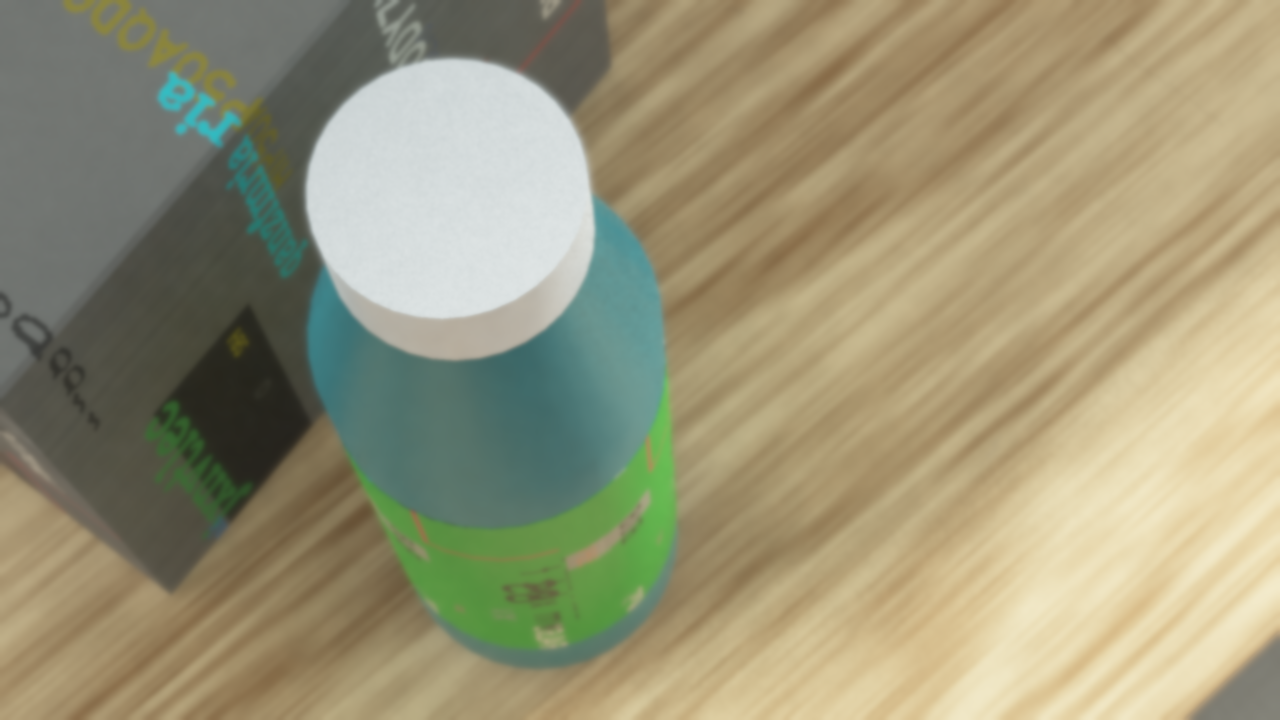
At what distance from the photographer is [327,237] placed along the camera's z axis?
0.252m

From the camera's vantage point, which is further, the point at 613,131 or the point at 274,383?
the point at 613,131

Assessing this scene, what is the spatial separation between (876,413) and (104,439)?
0.424 ft

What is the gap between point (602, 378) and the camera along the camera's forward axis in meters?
0.280

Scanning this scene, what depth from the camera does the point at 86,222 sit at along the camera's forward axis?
29.9cm

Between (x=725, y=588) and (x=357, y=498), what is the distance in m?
0.062

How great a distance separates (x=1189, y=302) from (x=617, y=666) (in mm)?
112

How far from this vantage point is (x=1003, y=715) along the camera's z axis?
374mm

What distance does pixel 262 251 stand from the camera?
0.333 metres

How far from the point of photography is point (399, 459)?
0.933 ft

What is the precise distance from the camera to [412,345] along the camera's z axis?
25.9 cm

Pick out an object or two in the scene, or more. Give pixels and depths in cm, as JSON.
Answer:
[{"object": "bottle", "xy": [494, 362], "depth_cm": 26.6}]

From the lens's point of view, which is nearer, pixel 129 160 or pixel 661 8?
pixel 129 160

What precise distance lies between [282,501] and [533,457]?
4.61 inches

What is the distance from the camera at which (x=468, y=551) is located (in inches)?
12.27

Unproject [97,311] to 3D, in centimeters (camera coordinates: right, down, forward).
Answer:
(-6.8, -0.6, 30.0)

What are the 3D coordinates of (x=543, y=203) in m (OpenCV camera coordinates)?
(-0.010, -0.017, 0.253)
